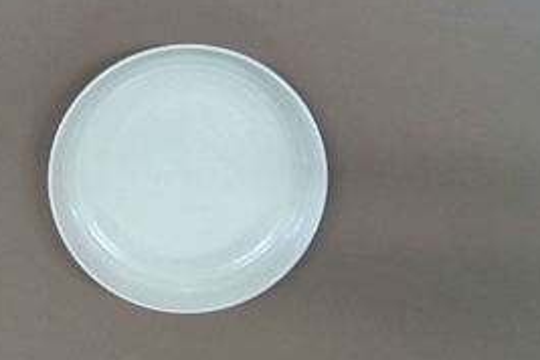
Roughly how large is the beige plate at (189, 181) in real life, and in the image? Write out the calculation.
True span ≈ 20.1 cm
Edges: (47, 178), (328, 178)
Span in pixels = 328 - 47 = 281 px
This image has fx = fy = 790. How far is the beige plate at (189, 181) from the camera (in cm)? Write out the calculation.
Distance from the camera = focal length * true span / span in pixels = 790 * 20.1 / 281 = 56.5 cm
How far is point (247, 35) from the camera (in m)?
0.562
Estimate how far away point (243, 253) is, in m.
0.584
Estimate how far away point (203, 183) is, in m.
0.576
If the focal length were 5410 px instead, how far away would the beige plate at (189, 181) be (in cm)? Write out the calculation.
Distance from the camera = focal length * true span / span in pixels = 5410 * 20.1 / 281 = 387.0 cm
